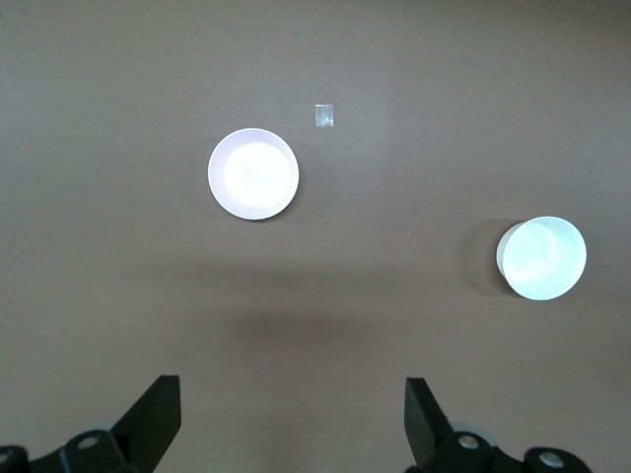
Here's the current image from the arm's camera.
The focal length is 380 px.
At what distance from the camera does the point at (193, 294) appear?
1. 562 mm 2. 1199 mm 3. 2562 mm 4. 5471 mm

1

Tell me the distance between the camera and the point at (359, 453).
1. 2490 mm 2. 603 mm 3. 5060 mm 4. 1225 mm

2

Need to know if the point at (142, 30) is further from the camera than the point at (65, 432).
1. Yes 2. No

2

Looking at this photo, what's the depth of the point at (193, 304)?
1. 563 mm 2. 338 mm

1

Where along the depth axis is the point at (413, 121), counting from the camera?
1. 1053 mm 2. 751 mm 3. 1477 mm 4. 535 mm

4

